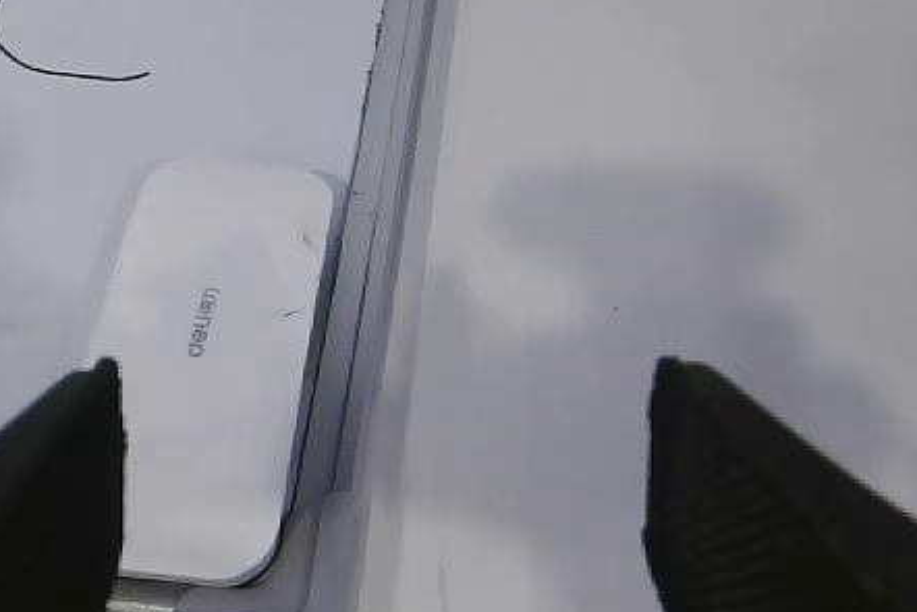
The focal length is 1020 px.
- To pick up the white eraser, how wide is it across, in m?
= 0.06
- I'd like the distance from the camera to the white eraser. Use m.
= 0.30
